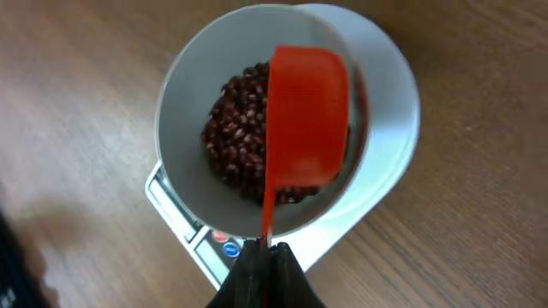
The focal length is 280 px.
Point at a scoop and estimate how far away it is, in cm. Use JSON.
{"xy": [306, 107], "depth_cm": 9.6}
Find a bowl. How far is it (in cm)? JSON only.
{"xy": [235, 43], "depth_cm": 16.4}
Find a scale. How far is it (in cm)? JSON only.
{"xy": [214, 248], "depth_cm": 22.5}
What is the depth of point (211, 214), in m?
0.16
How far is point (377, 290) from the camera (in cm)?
19.3
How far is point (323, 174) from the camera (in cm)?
10.0
